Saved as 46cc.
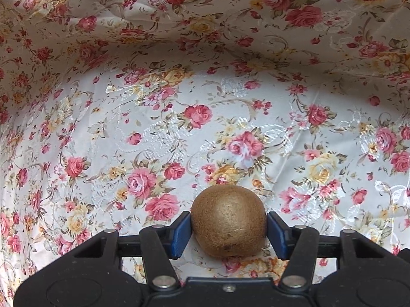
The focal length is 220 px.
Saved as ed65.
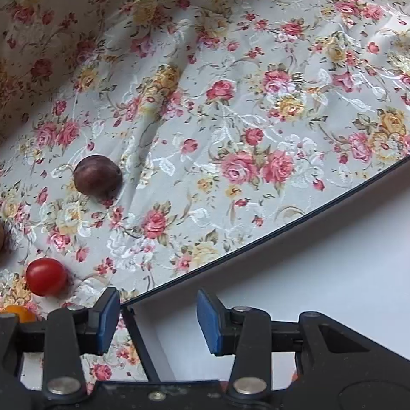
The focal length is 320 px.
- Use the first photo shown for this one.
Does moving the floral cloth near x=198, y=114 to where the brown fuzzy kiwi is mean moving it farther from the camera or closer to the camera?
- closer
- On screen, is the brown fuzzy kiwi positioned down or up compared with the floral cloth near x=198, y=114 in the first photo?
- down
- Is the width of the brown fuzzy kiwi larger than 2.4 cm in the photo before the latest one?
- yes
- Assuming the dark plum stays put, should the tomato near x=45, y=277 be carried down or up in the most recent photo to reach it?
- up
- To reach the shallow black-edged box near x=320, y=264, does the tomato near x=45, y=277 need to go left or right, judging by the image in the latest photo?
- right
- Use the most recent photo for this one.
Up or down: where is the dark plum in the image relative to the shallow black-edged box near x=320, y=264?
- up
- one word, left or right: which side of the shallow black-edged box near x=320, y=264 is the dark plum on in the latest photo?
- left
